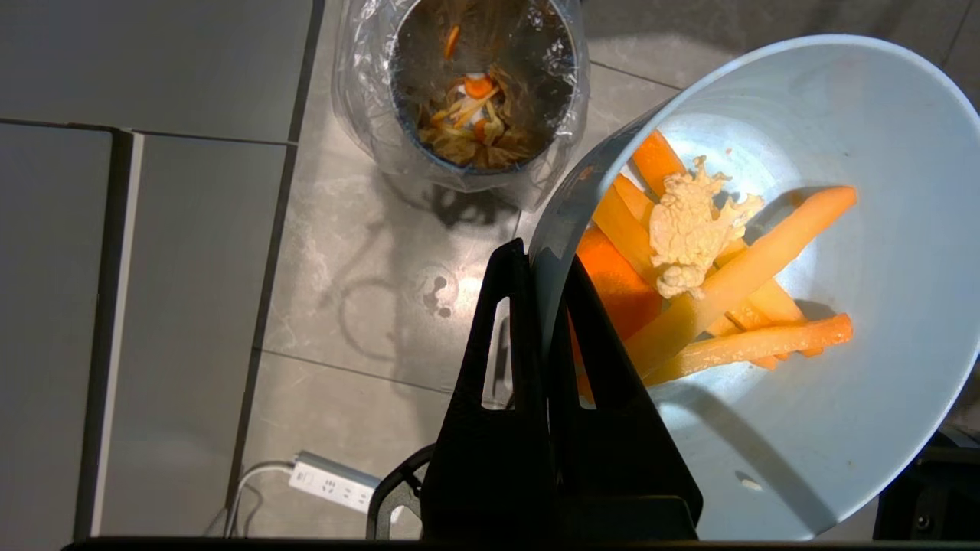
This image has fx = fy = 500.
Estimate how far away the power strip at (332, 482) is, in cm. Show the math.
Real size ~ 6.6 cm
Opposite edges: (326, 499), (340, 464)
Apparent size = sqrt((340 - 326)**2 + (499 - 464)**2) = 38 px
Distance from the camera = focal length * real size / apparent size = 500 * 6.6 / 38 = 86.8 cm
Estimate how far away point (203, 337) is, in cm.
57.3
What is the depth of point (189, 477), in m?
0.634
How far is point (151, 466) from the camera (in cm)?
52.5
